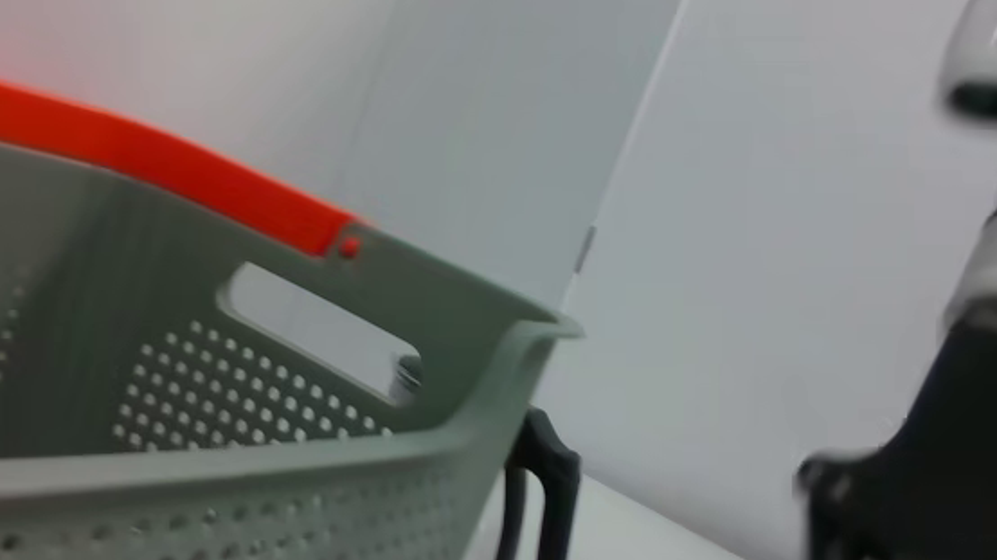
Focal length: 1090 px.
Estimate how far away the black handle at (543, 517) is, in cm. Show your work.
Actual span ≈ 3.8 cm
Endpoints: (503, 511), (573, 522)
Apparent span = √((573 - 503)² + (522 - 511)²) = 71 px
Distance from the camera = focal length · actual span / apparent span = 1090 · 3.8 / 71 = 58.3 cm
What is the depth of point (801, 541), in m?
0.90
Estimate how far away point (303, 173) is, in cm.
63.7
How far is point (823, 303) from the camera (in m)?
0.89
